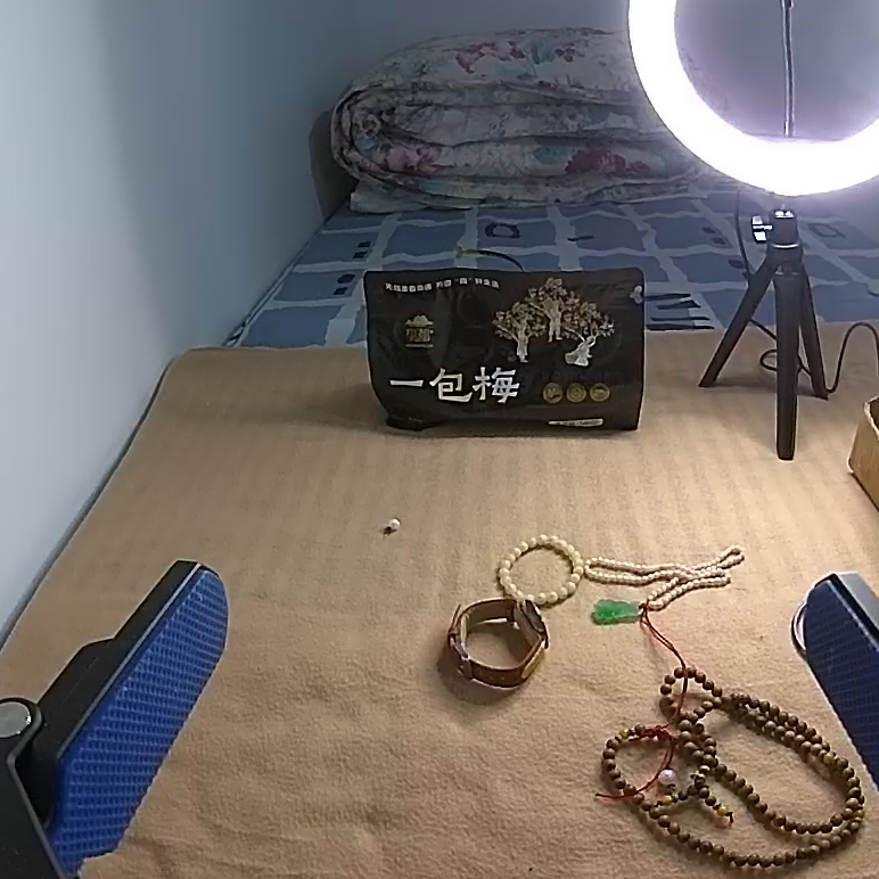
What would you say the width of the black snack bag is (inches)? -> 5.0 inches
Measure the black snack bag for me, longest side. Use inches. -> 9.3 inches
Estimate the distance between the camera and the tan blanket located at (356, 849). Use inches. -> 11.2 inches
